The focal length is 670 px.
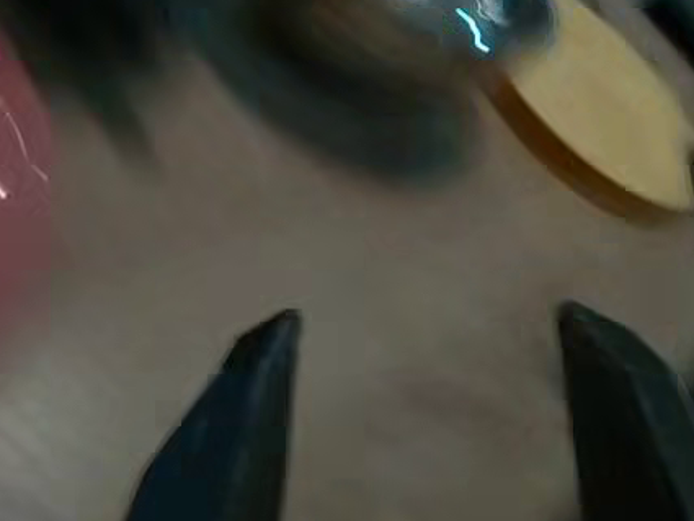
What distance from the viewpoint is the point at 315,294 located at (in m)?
0.229

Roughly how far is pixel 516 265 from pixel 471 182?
1.90 inches

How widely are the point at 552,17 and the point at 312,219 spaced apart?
0.589 ft

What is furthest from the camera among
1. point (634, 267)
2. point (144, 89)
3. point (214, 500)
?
point (634, 267)

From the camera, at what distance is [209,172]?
235 millimetres

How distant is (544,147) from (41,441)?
0.296 metres

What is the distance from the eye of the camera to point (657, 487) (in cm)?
6.7

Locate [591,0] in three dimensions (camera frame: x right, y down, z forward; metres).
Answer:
(0.203, -0.216, 0.536)

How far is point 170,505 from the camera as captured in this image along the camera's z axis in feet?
0.219

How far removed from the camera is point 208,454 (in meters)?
0.072

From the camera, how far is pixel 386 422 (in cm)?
21.4

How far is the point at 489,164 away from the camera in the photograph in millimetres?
342

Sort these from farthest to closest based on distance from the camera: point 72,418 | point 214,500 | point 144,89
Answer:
point 144,89
point 72,418
point 214,500

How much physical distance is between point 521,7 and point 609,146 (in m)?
0.111

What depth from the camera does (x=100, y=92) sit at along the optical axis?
22.6cm

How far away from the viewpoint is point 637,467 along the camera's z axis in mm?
71

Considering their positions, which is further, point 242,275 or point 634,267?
point 634,267

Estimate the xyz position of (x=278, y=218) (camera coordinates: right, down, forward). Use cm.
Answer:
(-2.5, -1.5, 24.0)

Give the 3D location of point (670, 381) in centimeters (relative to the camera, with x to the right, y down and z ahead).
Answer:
(3.9, 1.5, 7.8)

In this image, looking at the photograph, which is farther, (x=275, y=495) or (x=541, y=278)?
(x=541, y=278)

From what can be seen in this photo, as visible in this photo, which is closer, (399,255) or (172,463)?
(172,463)

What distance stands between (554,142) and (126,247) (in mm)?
250

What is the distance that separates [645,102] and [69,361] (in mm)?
427
